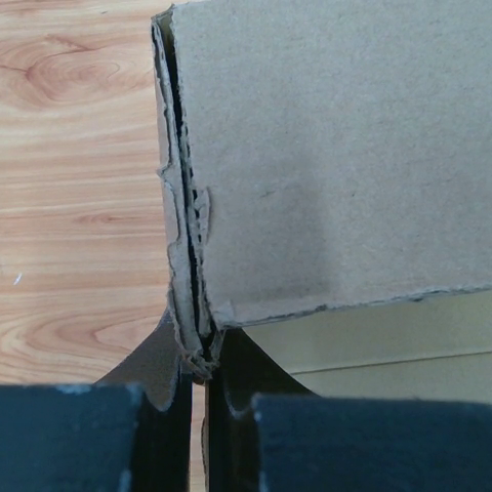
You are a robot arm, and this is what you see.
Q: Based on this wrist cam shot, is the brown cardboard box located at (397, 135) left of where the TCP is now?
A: No
